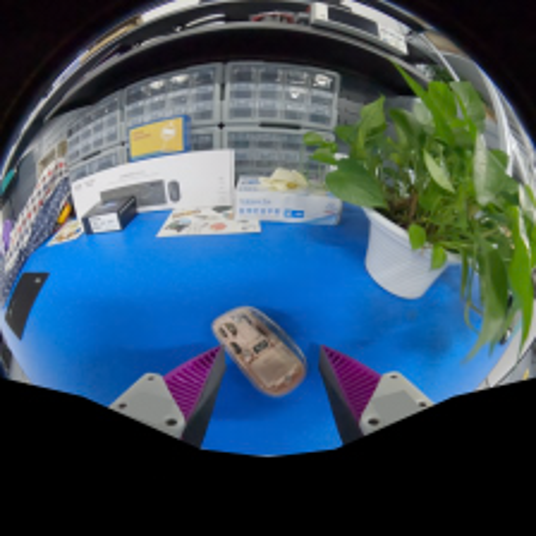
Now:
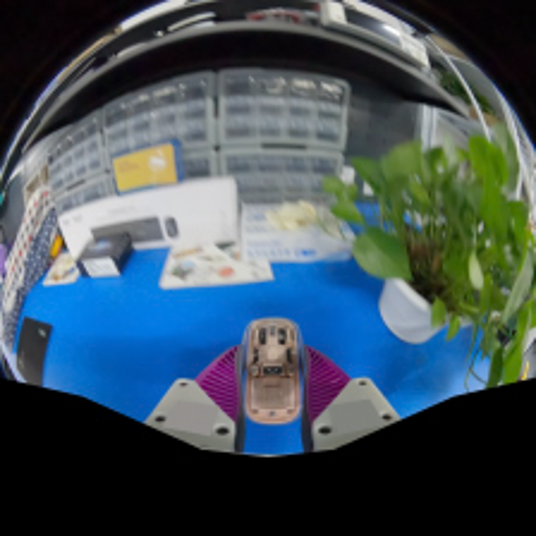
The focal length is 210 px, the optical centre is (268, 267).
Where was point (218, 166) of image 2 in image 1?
[221, 140]
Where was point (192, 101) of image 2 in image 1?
[202, 86]
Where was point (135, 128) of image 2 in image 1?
[151, 106]
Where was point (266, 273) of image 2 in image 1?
[255, 229]
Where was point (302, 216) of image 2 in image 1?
[292, 180]
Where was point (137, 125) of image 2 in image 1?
[153, 104]
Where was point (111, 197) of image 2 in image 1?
[123, 164]
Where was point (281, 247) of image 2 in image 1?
[271, 206]
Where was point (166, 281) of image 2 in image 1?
[163, 233]
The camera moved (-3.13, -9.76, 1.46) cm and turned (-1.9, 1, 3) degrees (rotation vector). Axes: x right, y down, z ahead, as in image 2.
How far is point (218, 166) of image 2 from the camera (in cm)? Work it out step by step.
In image 1: (221, 140)
Lens distortion: too large to triangulate
Estimated depth: about 40.7 cm
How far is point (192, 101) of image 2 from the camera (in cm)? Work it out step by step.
In image 1: (202, 86)
Lens distortion: too large to triangulate
Estimated depth: about 29.9 cm
